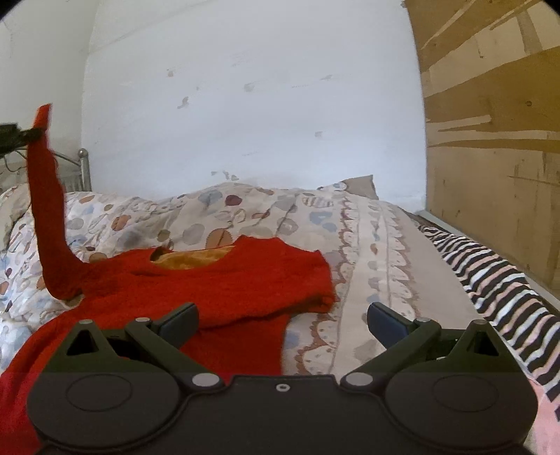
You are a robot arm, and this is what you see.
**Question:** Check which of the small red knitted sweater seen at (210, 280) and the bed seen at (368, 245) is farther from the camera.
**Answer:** My answer is the bed.

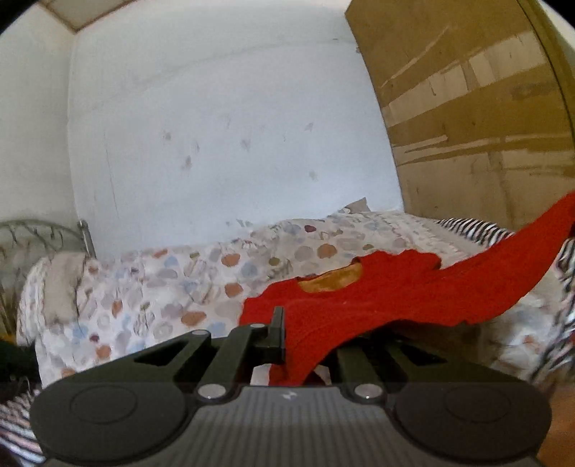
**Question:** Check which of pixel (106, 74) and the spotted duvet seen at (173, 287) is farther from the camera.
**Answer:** My answer is pixel (106, 74).

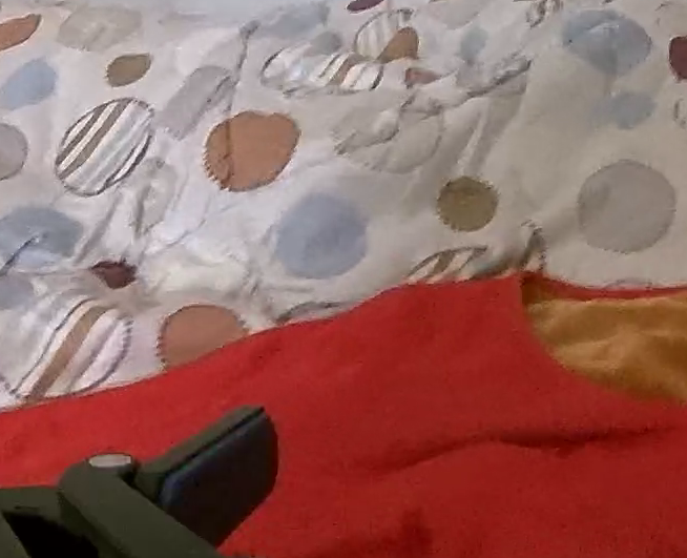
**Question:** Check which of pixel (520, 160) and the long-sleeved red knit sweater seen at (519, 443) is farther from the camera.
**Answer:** My answer is pixel (520, 160).

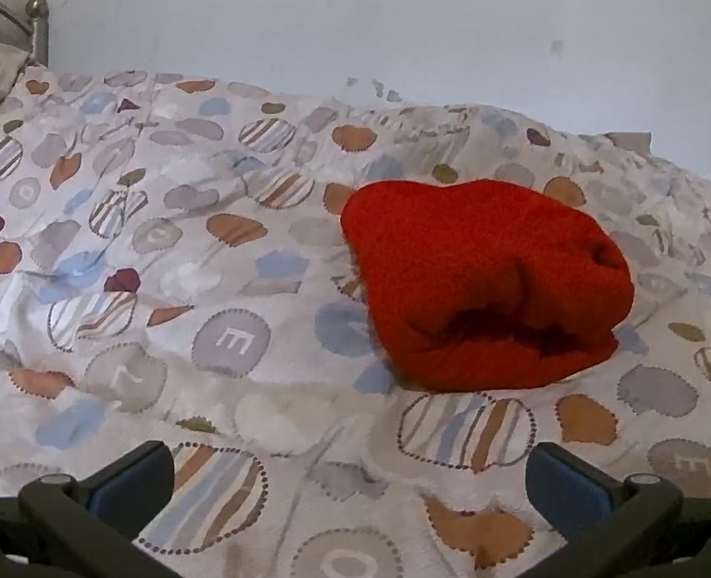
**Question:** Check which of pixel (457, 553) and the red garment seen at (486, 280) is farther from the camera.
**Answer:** My answer is the red garment seen at (486, 280).

